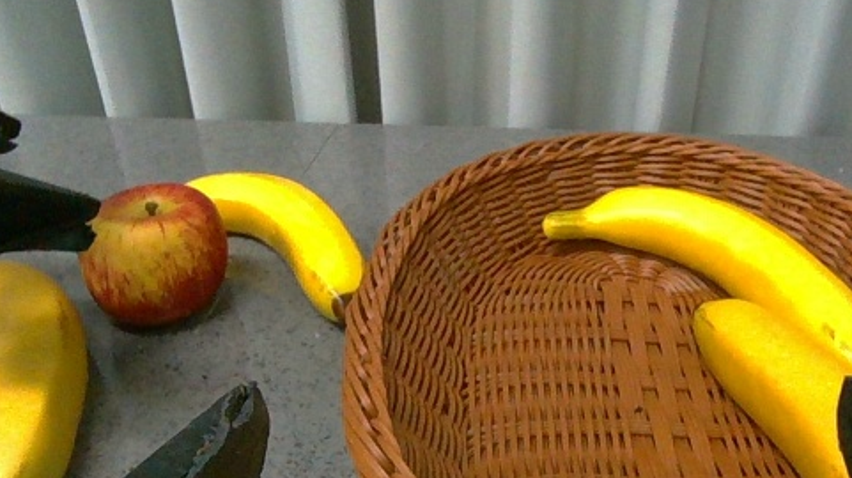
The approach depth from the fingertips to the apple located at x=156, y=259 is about 217 mm.
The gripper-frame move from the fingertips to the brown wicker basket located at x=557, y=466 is 24 mm to the right, 148 mm down and 122 mm forward.
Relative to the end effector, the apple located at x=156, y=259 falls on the left.
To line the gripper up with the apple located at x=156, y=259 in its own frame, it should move 164 mm to the left and 110 mm down.
